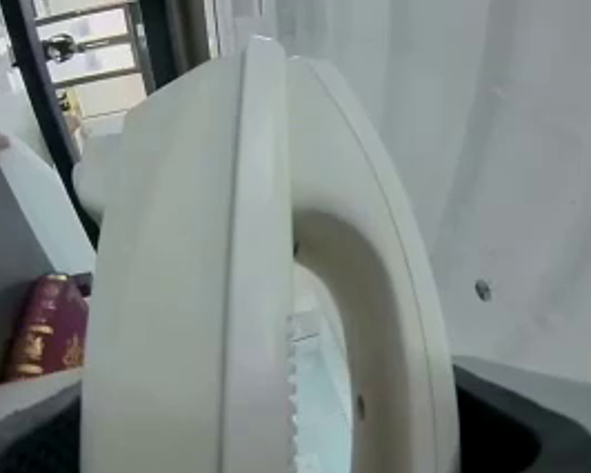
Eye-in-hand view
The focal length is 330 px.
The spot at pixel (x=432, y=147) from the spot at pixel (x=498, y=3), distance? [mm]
It comes to 1794 mm.
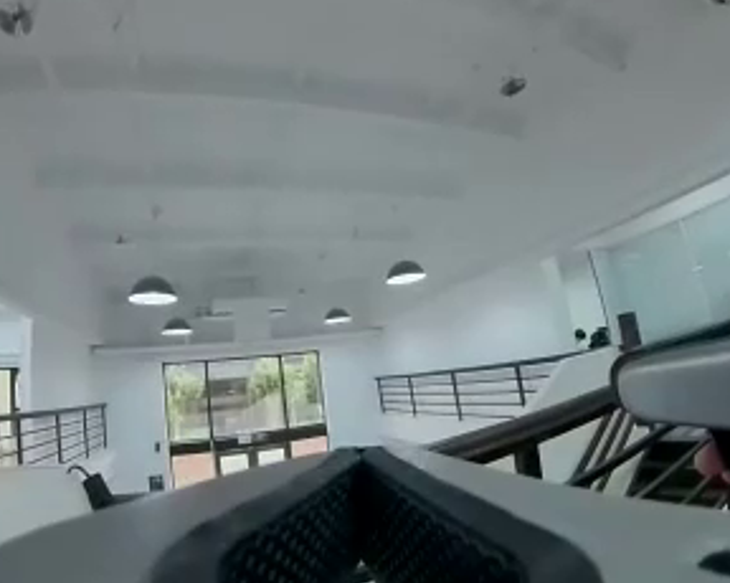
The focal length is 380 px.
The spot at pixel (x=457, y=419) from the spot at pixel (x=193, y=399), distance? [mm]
It comes to 5073 mm.
